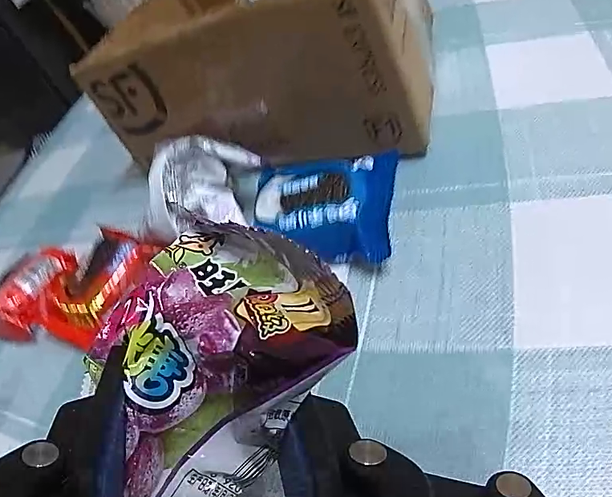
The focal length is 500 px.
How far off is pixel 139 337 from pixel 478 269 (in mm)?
169

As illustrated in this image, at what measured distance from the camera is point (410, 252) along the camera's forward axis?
24.3cm

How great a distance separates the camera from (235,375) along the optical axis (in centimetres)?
9.4

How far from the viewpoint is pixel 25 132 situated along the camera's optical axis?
2.297m

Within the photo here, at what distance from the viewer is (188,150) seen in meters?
0.274

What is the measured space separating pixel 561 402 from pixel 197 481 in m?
0.145

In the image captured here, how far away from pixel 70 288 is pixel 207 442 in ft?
0.761

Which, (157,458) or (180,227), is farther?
(180,227)

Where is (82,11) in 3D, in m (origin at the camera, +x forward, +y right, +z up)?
(1.845, -0.950, 1.069)

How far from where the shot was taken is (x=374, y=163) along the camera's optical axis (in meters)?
0.263

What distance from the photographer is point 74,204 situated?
0.427 meters

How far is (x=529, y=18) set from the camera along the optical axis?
336mm

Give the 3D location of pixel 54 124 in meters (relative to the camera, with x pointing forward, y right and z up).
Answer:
(2.220, -1.258, 0.642)

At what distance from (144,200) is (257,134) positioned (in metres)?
0.130

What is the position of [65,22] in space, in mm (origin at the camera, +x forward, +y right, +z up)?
(1876, -1050, 1047)

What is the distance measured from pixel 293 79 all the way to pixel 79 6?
6.861 ft

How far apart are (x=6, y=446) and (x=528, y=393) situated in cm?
30.3

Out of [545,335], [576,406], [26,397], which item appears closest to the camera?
[576,406]

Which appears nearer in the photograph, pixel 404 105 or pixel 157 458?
pixel 157 458

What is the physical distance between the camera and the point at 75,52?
2.055 metres

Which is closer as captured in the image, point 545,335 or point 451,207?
point 545,335

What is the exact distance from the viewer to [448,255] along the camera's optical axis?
233mm

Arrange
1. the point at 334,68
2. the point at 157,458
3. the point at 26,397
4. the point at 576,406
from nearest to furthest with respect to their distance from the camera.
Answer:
the point at 157,458, the point at 576,406, the point at 334,68, the point at 26,397
